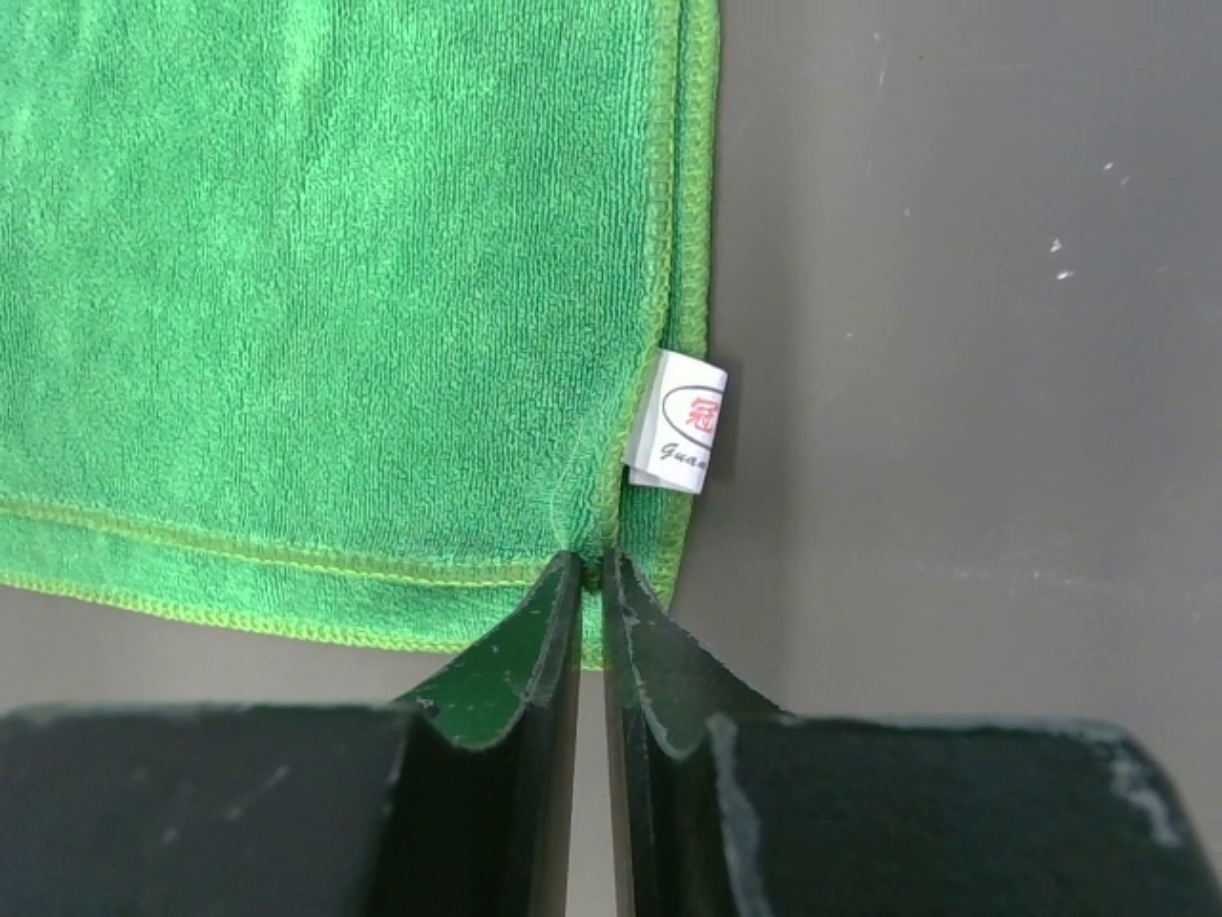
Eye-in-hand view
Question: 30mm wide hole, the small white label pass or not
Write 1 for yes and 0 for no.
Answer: 1

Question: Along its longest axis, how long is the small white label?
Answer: 26mm.

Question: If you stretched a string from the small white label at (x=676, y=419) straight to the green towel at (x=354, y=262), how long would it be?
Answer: 83mm.

